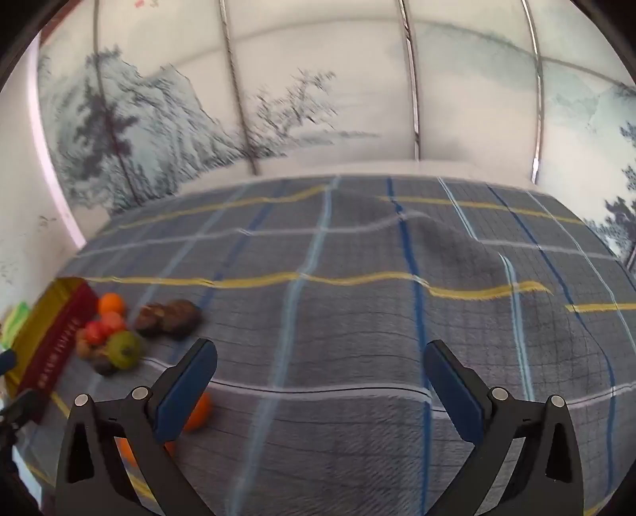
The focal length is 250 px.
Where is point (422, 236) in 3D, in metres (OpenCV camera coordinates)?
(0.115, -0.036, 0.254)

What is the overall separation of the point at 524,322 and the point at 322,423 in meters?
0.18

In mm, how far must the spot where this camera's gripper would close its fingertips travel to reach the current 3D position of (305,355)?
52

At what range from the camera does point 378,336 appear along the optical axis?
6.87 inches

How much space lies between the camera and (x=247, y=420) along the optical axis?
0.14 meters

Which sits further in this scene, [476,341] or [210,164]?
[210,164]

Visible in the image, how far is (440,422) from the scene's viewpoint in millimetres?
116

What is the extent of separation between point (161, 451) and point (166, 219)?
19.94 inches

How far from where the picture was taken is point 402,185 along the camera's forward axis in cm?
36.3

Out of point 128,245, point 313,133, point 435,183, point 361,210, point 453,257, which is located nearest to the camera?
point 453,257

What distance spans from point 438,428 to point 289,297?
162 mm

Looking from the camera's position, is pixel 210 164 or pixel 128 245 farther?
pixel 210 164

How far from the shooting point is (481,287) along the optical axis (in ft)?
0.61

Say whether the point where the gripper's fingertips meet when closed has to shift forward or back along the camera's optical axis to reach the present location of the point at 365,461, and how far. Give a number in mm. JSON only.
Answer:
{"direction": "back", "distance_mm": 21}

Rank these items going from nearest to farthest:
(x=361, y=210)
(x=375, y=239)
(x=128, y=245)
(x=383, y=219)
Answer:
(x=375, y=239) → (x=383, y=219) → (x=361, y=210) → (x=128, y=245)

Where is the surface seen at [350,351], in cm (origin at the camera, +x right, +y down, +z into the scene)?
(2.3, 5.9, 16.9)

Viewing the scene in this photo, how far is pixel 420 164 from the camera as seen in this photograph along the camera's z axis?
0.44 meters

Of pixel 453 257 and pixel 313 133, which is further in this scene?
pixel 313 133

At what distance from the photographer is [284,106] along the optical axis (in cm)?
59.6

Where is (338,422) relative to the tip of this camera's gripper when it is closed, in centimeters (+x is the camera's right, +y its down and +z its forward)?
(1.1, 5.9, 0.2)

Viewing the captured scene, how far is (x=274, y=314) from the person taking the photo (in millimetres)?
207

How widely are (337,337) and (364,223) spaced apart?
161 millimetres

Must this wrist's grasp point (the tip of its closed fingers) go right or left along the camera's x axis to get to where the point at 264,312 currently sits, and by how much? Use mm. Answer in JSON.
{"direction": "left", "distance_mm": 49}

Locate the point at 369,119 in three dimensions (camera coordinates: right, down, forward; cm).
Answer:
(14.4, -42.8, 59.4)

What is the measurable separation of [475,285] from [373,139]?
0.59 metres

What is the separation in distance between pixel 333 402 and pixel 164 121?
2.970ft

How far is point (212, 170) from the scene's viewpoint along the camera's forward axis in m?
0.73
